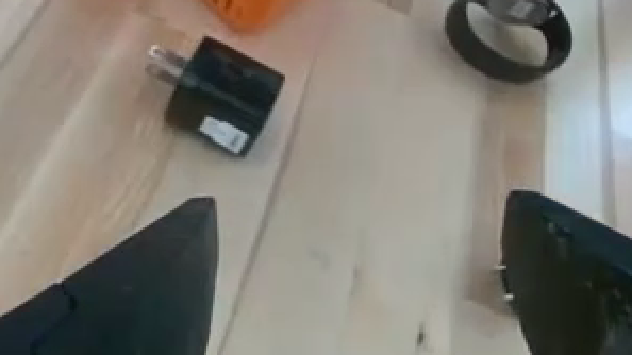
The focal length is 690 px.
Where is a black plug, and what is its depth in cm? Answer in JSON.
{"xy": [224, 98], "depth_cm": 27.2}
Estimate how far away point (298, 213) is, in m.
0.290
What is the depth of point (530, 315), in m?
0.097
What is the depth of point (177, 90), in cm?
27.3
